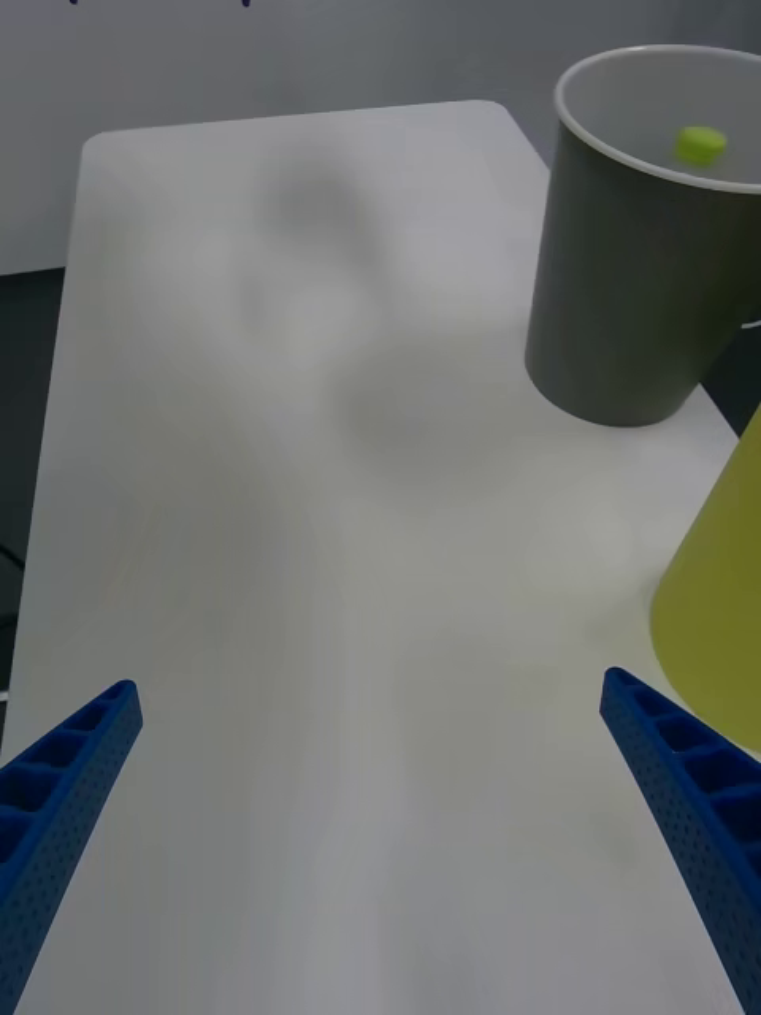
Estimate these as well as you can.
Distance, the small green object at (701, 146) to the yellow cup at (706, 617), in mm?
318 millimetres
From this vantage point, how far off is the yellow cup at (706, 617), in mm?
362 millimetres
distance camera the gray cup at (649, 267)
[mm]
416 millimetres
